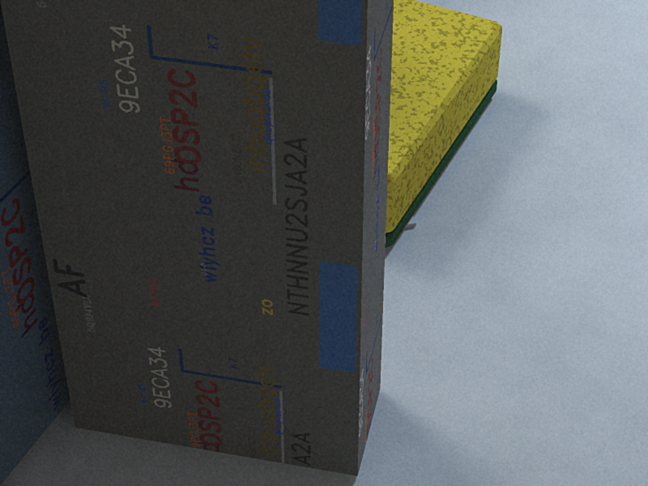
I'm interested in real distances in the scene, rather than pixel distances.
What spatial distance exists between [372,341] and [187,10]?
13.2 centimetres

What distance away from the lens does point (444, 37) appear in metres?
0.572

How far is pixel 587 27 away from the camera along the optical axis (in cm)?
63.7

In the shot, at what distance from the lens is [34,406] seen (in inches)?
17.96

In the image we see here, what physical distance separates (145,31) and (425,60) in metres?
0.217

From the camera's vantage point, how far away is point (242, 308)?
0.417 m

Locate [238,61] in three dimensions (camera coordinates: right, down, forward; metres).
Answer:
(-0.021, -0.044, 0.360)

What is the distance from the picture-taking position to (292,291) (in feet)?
1.339

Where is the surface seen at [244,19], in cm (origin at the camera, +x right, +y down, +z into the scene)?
(-1.9, -5.3, 35.1)

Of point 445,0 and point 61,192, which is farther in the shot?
point 445,0

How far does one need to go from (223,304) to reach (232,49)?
88 millimetres

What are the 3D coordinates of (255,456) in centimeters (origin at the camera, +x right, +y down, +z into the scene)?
(-2.1, 6.6, 46.0)

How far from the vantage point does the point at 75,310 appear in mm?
433

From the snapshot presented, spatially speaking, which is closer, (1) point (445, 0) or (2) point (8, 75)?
(2) point (8, 75)

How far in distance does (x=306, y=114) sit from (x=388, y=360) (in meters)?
0.147

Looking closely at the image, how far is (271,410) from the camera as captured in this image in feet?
1.455

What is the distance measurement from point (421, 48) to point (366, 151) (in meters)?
0.202

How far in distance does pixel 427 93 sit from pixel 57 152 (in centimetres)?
18.9

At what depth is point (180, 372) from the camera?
17.37 inches

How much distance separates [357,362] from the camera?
421 millimetres
